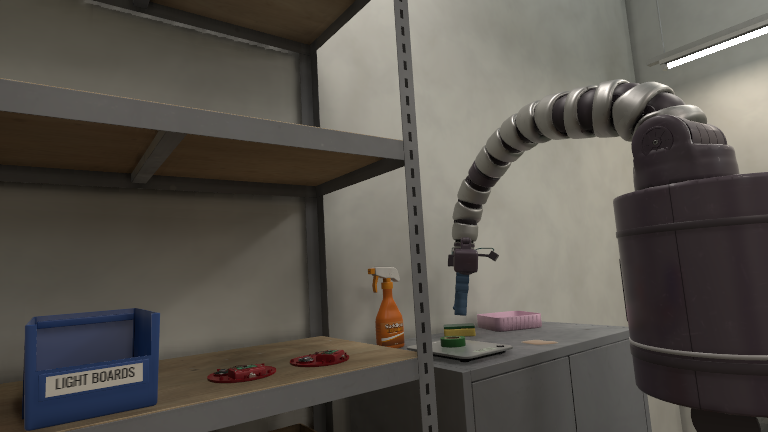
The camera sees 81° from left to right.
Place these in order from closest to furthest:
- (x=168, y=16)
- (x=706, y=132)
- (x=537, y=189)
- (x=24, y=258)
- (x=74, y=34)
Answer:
(x=706, y=132)
(x=24, y=258)
(x=74, y=34)
(x=168, y=16)
(x=537, y=189)

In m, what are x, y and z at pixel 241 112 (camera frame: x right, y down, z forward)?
(-0.379, -0.275, 1.198)

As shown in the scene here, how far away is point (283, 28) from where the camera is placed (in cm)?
123.2

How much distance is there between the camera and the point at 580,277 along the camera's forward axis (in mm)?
2026

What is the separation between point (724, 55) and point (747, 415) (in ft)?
7.637

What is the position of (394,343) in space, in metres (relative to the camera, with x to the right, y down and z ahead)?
(0.029, 0.346, 1.222)

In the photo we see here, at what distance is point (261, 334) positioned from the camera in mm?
1149

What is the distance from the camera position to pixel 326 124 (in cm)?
134.8

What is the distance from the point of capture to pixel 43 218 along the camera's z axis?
92.0 cm

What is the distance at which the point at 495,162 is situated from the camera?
49.28 inches

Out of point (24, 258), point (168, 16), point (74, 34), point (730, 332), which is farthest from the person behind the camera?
point (168, 16)

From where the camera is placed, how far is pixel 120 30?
3.451 feet

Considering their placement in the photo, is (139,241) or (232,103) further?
(232,103)

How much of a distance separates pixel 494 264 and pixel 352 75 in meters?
0.860

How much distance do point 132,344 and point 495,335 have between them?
0.971 meters

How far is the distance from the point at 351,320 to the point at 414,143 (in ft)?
2.024

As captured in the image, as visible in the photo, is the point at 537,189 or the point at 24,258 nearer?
the point at 24,258

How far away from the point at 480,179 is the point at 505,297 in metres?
0.617

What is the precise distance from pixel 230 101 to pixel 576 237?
1598 millimetres

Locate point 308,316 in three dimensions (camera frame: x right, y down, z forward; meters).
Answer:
(-0.207, 0.275, 1.232)

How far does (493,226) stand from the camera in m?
1.728

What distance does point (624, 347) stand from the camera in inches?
50.67

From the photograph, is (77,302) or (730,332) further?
(77,302)
